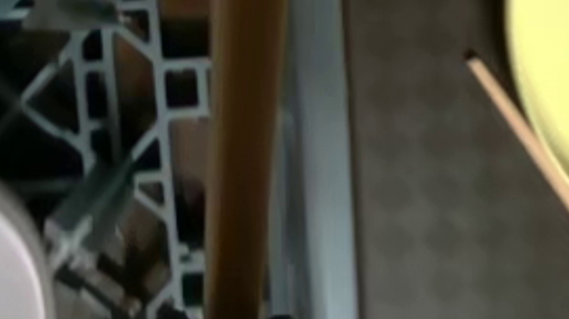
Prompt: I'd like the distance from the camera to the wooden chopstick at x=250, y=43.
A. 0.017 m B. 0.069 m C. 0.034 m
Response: B

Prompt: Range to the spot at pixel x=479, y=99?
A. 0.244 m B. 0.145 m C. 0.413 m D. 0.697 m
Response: A

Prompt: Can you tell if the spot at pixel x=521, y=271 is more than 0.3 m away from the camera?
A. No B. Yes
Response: A

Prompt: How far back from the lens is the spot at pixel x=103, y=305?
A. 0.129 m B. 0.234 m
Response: B

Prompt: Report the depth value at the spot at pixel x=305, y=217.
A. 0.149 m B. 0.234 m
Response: B

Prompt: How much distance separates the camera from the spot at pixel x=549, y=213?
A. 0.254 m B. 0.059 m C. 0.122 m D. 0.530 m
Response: A

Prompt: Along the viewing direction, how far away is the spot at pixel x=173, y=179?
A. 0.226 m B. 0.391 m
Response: A

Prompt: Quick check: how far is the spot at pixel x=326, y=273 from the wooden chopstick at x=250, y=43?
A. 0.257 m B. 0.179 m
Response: B

